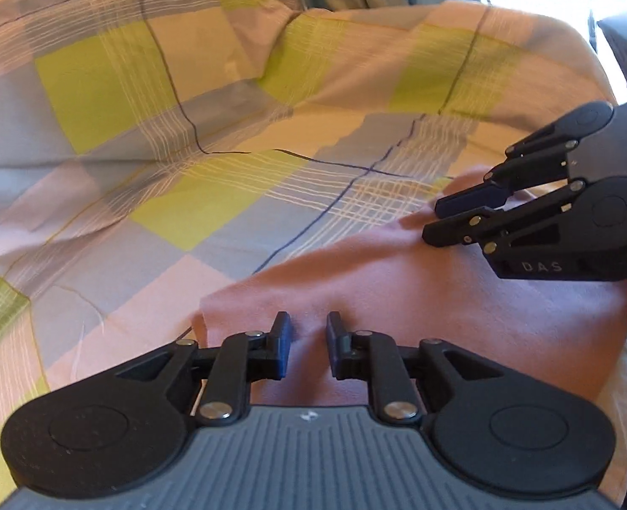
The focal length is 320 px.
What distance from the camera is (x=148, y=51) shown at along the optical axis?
318mm

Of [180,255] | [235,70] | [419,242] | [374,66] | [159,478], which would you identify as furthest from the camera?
[235,70]

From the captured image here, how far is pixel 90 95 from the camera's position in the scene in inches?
10.63

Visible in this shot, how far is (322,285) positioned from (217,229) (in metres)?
0.14

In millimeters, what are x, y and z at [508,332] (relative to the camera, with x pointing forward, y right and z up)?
(139, 102, -41)

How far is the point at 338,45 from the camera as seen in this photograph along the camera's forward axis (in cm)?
41.5

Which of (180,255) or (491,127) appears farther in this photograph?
(491,127)

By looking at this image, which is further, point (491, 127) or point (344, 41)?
point (344, 41)

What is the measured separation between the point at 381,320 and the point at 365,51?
0.41 m

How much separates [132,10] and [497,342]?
20.47 inches

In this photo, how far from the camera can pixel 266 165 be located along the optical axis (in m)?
0.35

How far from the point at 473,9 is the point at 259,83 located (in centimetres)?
37.6

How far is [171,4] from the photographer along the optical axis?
0.32m

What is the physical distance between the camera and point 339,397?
0.13 meters

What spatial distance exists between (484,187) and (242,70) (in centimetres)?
45.2

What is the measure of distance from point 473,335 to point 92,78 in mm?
447

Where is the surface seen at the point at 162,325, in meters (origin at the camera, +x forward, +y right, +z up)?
(0.198, -0.105, -0.050)

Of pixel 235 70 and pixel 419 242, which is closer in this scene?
pixel 419 242

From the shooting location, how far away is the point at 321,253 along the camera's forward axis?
0.19 metres

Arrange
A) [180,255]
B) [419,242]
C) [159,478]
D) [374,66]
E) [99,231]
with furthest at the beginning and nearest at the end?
[374,66]
[99,231]
[180,255]
[419,242]
[159,478]

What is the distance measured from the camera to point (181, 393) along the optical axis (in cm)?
7.2

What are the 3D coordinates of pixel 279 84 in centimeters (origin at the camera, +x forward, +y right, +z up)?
(48.9, -5.9, 29.4)

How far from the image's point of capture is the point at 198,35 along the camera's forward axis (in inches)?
14.54
